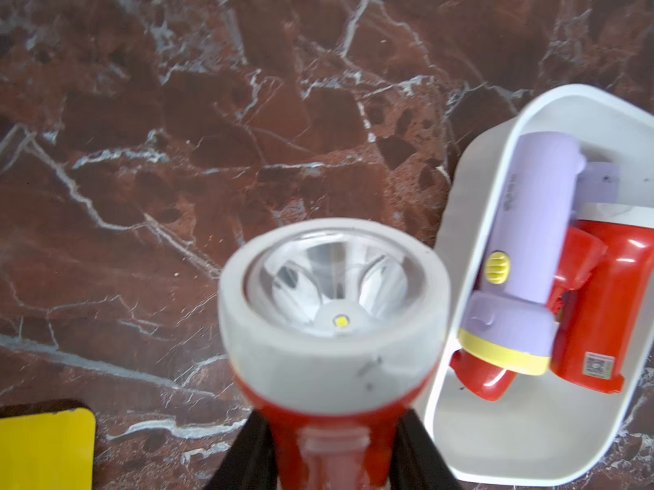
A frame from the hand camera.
The z-distance from the camera to the marble tabletop at <114, 170> is 18 cm.
When the white tub at <643, 143> and the point at <541, 397> are compared by distance to the camera, the closer is the white tub at <643, 143>.
The point at <275, 140> is at a depth of 19 cm.
The segment joining the marble tabletop at <114, 170> and the point at <576, 475> has a length of 38 cm.
